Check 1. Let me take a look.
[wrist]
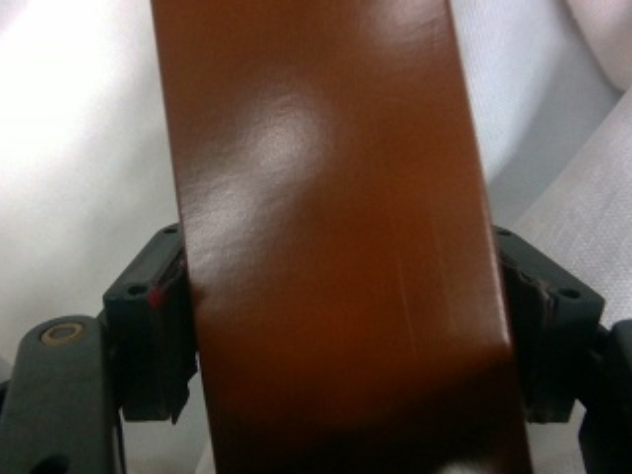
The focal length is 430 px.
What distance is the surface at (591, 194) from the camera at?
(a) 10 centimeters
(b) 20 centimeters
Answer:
a
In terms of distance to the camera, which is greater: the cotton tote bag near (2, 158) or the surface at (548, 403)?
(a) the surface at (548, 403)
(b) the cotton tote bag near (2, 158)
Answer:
b
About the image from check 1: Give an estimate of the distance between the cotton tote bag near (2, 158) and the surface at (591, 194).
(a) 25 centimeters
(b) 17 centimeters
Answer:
b
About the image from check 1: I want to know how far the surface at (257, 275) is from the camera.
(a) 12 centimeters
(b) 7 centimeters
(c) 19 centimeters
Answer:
b
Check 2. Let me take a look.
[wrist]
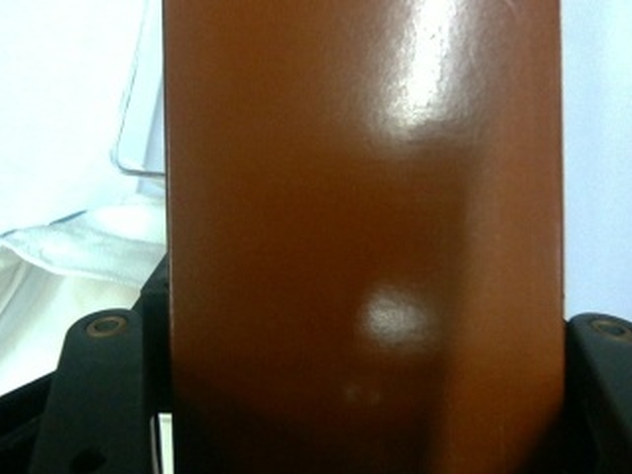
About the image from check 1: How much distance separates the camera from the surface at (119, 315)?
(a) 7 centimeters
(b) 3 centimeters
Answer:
a
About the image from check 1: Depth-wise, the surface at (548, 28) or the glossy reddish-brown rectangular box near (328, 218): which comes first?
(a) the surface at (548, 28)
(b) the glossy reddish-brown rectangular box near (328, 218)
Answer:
b
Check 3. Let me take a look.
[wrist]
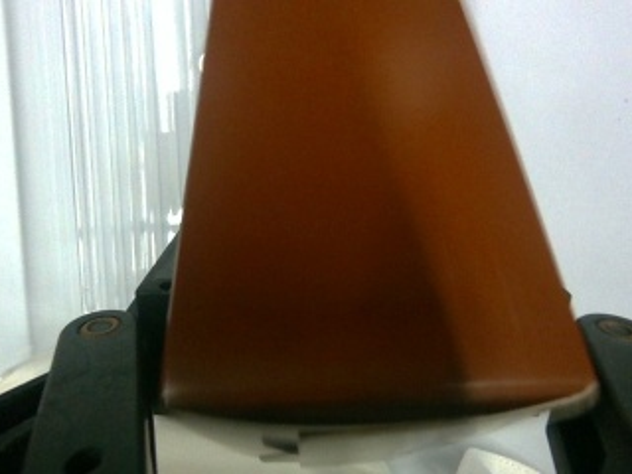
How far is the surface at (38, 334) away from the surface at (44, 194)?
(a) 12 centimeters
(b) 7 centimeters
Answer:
b
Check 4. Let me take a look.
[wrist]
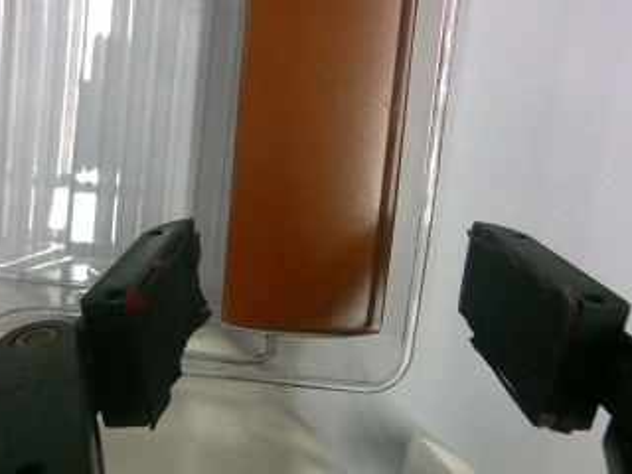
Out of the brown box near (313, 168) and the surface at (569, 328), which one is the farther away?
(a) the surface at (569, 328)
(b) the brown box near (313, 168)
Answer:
b
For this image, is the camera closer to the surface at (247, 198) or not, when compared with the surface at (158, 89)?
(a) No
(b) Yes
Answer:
b
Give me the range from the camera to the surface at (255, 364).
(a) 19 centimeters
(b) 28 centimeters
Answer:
a
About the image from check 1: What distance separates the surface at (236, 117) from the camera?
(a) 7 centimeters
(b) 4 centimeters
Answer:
a
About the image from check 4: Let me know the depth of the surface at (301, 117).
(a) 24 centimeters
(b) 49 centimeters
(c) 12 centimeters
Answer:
c
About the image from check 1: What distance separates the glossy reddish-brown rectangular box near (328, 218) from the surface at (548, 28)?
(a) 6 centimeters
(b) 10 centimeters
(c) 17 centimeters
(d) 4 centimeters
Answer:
b
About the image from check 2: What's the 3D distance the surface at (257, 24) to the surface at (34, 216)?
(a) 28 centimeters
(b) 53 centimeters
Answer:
a
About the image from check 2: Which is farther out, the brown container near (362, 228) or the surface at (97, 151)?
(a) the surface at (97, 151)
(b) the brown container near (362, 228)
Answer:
a
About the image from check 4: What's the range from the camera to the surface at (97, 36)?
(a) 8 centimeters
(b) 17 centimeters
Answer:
b
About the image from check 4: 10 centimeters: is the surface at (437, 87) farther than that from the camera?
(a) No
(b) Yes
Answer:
b
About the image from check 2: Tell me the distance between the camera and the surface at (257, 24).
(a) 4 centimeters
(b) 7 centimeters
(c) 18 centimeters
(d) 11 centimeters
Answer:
b
